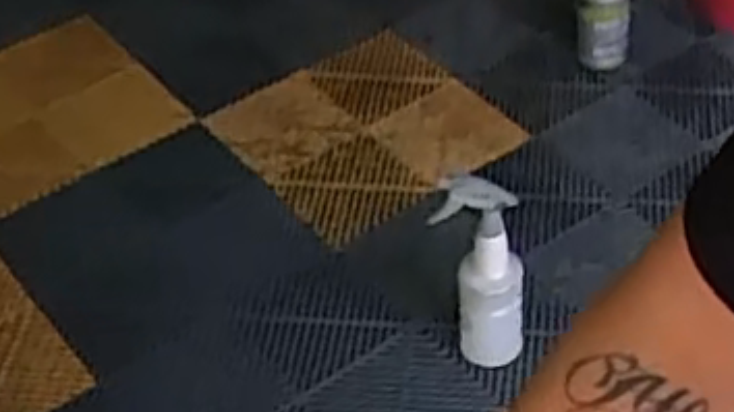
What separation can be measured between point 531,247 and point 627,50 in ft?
1.58

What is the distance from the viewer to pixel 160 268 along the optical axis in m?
2.07

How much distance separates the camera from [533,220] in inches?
80.29

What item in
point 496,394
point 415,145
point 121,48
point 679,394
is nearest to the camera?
point 679,394

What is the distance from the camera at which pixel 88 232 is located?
2.12m

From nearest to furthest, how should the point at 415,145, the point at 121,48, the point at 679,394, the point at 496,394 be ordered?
1. the point at 679,394
2. the point at 496,394
3. the point at 415,145
4. the point at 121,48

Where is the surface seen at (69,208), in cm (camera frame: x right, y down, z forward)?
(-49.3, 0.5, 216.2)

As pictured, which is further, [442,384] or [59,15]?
[59,15]

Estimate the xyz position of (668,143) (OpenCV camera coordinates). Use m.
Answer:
(0.515, -0.107, 2.129)

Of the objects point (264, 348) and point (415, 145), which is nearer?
point (264, 348)

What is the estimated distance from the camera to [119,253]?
209.0 cm

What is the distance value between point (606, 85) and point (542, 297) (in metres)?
0.55

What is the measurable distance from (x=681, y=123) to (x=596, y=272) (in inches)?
15.41

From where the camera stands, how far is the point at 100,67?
251.7 cm

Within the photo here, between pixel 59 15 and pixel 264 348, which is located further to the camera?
pixel 59 15

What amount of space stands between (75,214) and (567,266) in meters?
0.82

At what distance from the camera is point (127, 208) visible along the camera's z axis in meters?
2.17

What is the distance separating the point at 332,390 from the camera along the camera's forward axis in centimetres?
181.2

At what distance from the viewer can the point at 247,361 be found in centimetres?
189.4

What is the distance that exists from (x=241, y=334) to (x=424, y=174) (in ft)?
1.40

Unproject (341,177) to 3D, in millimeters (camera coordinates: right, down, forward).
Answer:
(-43, -49, 2172)

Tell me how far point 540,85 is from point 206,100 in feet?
2.40

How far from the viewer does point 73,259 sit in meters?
2.07
